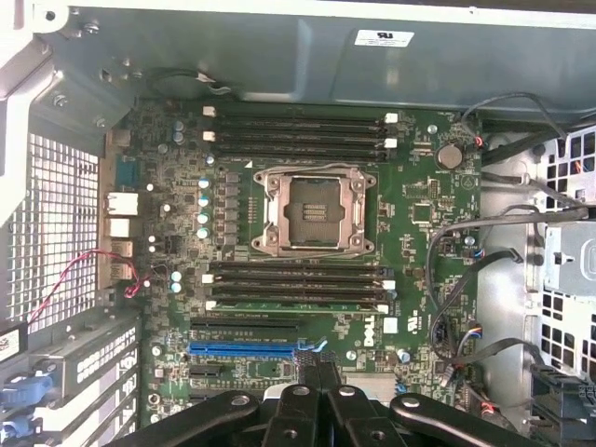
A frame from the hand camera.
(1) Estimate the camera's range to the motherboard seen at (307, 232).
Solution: 31.1 cm.
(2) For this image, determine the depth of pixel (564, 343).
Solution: 29.8 cm.
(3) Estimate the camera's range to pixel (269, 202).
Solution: 30.8 cm.
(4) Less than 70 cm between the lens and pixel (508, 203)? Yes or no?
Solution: Yes.
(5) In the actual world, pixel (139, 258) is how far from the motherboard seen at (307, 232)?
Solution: 14.4 cm.
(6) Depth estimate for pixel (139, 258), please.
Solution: 30.9 cm.
